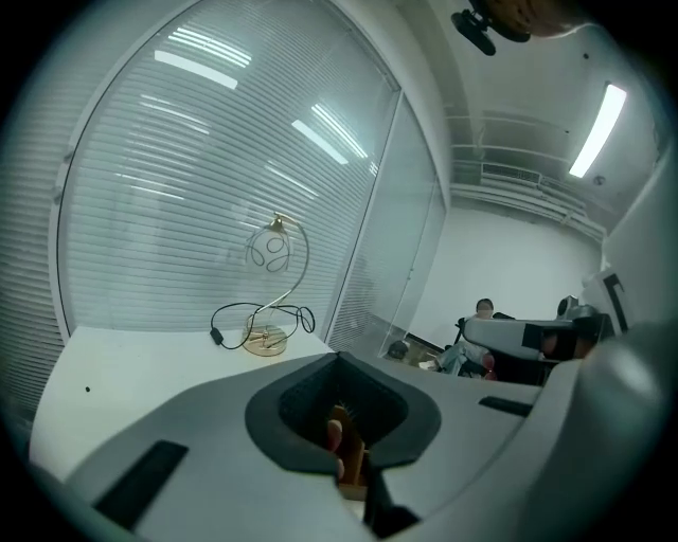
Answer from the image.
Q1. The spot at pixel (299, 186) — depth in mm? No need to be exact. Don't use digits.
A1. Five hundred thirty-four millimetres

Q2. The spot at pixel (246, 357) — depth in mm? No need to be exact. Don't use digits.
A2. Three hundred eighty-eight millimetres

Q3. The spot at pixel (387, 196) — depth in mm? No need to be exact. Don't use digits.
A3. Nine hundred thirty-six millimetres

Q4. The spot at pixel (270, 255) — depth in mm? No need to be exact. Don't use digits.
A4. Three hundred sixty-three millimetres

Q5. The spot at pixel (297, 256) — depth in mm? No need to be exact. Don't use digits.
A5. Six hundred twenty millimetres

